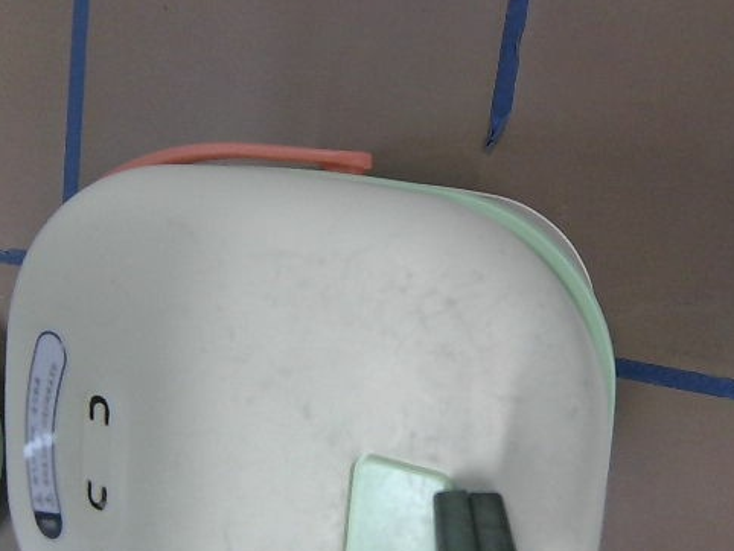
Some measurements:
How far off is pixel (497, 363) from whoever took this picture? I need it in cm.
18.1 cm.
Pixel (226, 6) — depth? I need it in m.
0.390 m.
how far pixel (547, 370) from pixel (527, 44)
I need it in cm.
21.8 cm.
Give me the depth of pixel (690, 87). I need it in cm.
32.6 cm.
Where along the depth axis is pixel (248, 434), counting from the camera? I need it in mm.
211 mm.
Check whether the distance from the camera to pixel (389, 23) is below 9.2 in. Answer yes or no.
No.
